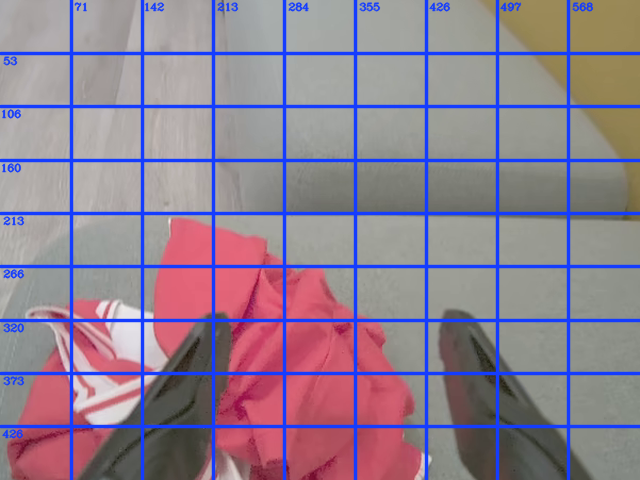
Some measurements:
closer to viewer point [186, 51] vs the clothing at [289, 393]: The clothing at [289, 393].
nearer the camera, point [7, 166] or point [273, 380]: Point [273, 380].
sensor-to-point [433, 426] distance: 39.3 cm.
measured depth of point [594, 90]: 83.6 cm.
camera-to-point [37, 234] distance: 94.6 cm.
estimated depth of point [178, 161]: 120.1 cm.
